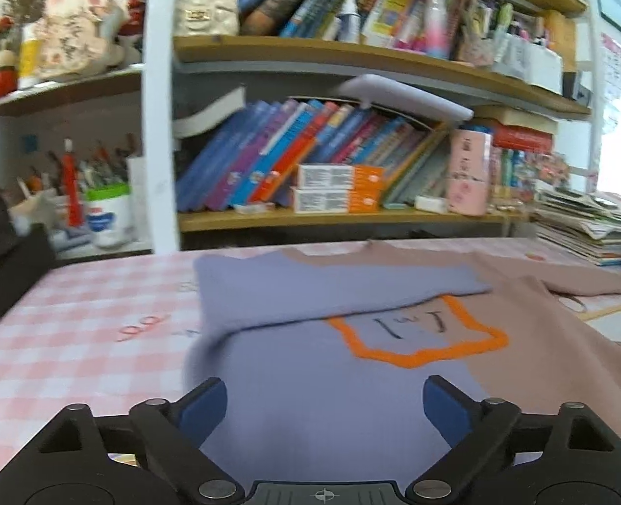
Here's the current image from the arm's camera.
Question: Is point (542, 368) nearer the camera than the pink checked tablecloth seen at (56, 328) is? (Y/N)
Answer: Y

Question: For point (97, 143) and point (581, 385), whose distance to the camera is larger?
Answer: point (97, 143)

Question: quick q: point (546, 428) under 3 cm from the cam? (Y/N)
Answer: N

